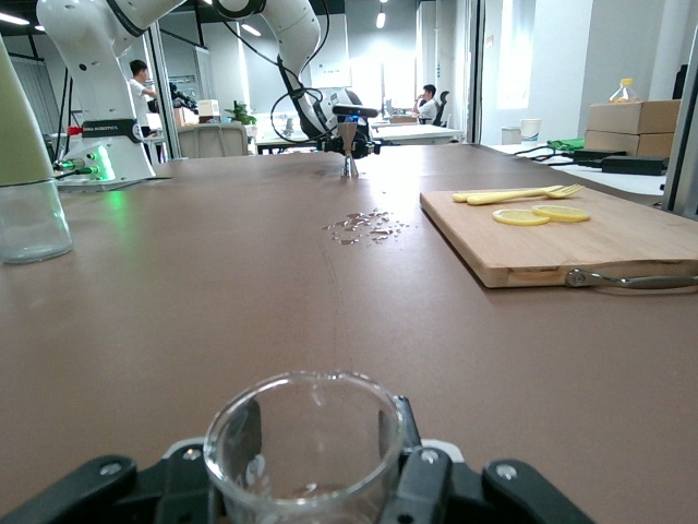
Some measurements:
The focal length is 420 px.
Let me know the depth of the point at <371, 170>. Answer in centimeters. I'd estimate 102.4 centimeters.
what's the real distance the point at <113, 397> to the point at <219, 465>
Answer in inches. Estimated: 5.3 inches.
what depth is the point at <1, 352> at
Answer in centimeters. The depth is 26.8 centimeters.
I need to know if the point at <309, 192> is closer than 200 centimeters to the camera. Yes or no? yes
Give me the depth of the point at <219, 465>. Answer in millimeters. It's 117 millimeters away.
